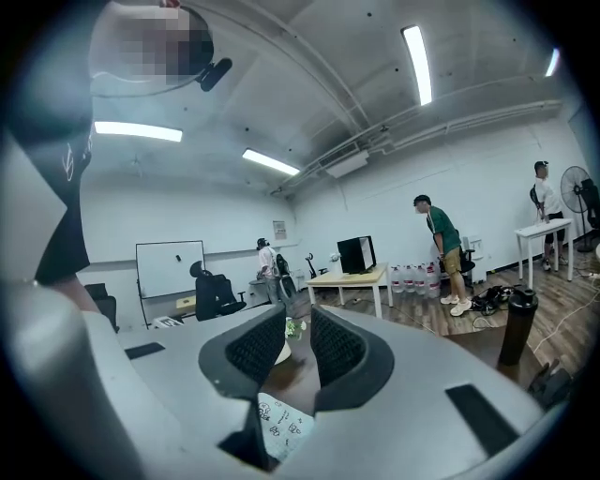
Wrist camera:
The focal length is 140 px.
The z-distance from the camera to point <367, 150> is 250.2 centimetres.
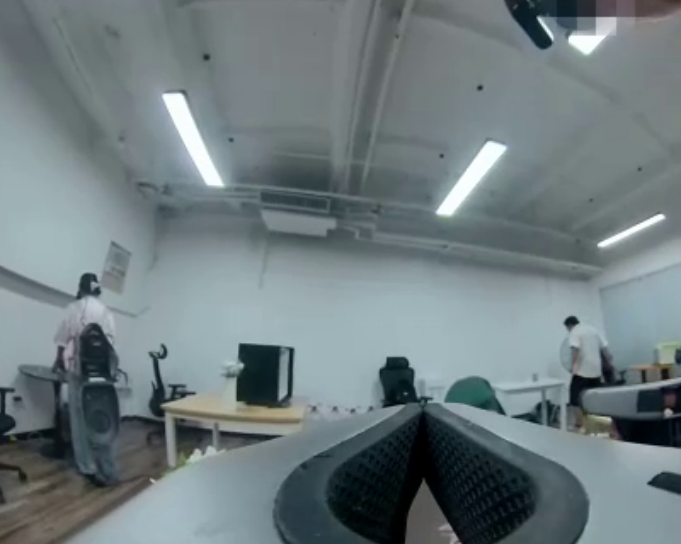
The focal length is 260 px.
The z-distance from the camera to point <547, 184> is 305.6 centimetres.
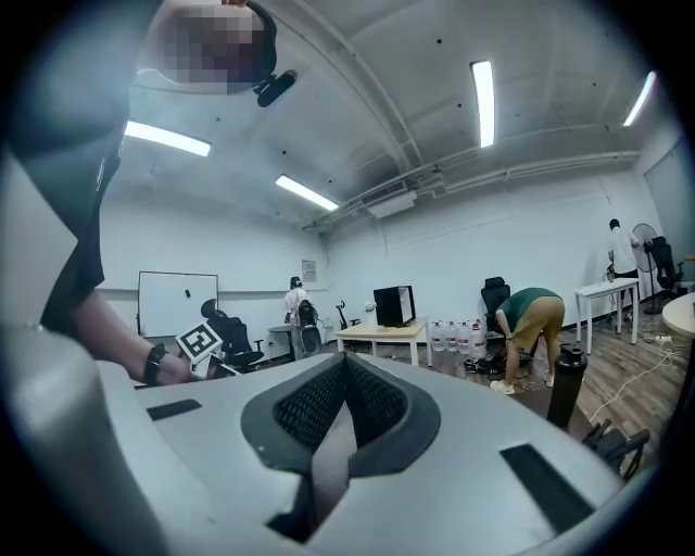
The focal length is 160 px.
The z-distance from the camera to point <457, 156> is 226.1 centimetres.
